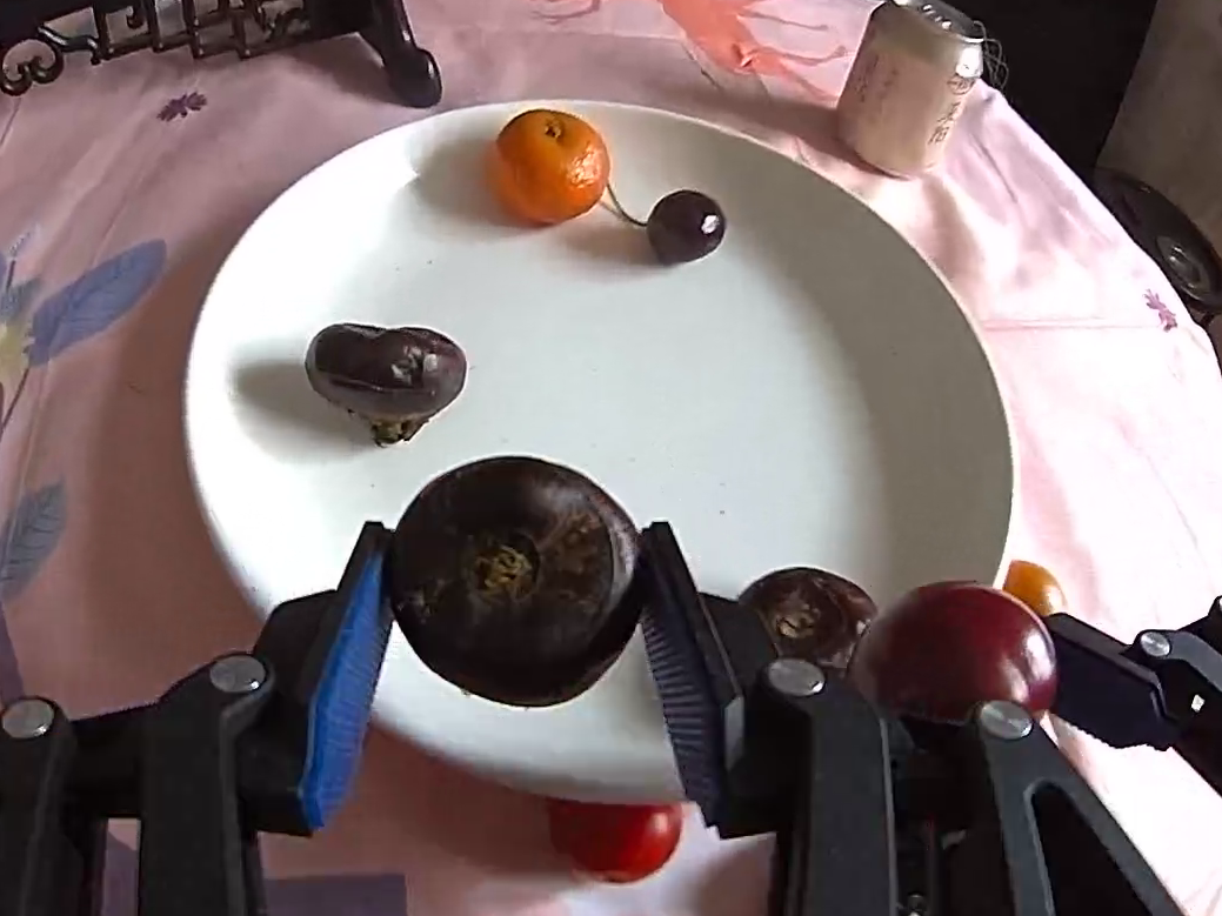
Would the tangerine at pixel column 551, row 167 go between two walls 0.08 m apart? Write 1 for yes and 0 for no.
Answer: 1
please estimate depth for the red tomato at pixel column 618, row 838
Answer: 0.130 m.
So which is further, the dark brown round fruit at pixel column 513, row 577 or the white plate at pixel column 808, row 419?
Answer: The white plate.
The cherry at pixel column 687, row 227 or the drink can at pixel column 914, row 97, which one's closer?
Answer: The cherry.
